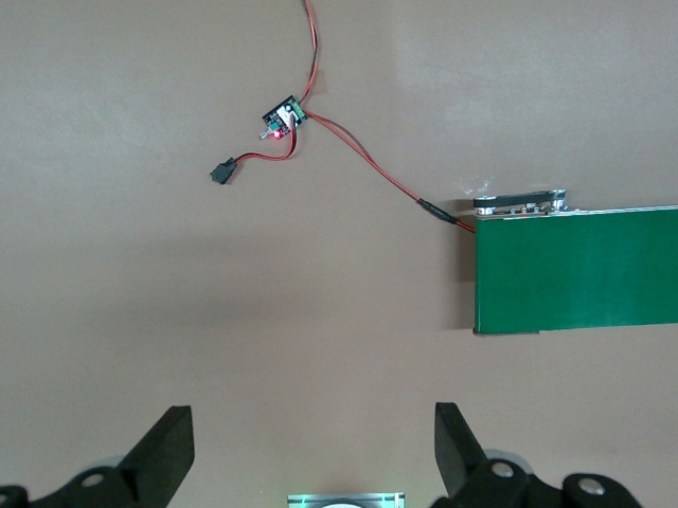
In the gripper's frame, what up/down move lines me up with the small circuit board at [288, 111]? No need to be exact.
0.22 m up
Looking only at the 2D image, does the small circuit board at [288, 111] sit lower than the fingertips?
no
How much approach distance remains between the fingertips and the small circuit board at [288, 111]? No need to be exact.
0.38 m
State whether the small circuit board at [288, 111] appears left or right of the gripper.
left
